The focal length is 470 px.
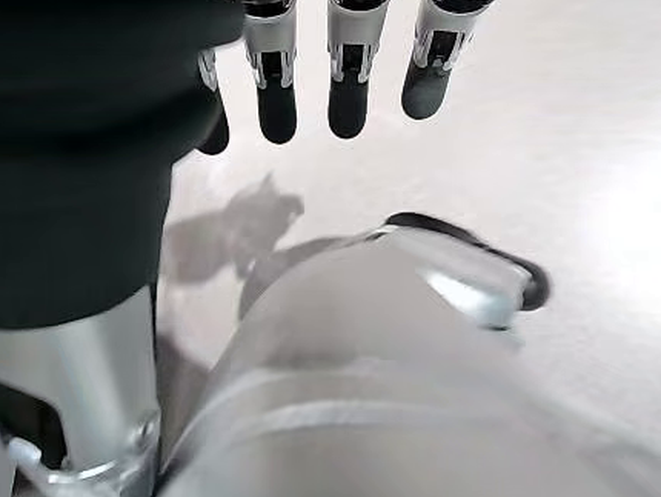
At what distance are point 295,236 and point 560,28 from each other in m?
0.43

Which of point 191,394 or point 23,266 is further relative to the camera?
point 191,394

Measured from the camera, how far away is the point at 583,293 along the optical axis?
563 millimetres

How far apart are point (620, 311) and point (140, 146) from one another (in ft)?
2.02

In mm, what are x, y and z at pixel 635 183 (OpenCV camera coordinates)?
(350, -74, 549)

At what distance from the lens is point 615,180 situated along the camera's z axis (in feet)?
1.82

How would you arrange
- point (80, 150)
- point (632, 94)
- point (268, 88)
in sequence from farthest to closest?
point (632, 94) > point (268, 88) > point (80, 150)

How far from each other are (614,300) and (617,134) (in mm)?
193

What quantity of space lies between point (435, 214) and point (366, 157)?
0.407 feet

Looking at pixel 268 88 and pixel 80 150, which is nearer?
pixel 80 150

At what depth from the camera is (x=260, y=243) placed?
69.8cm

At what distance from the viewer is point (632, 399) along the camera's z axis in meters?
0.56

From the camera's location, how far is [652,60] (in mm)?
544

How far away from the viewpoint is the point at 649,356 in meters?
0.55

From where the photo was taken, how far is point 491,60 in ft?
1.97

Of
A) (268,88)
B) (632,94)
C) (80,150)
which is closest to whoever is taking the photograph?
(80,150)

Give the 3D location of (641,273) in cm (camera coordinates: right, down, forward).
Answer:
(35.4, 2.9, 54.6)

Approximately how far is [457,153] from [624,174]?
7.49 inches

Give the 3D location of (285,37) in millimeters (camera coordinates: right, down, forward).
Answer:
(-14, -62, 138)

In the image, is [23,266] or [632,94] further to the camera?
[632,94]

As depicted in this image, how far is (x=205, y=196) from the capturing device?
28.52 inches

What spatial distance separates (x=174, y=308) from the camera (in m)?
0.74

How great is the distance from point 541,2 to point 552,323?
0.39 metres
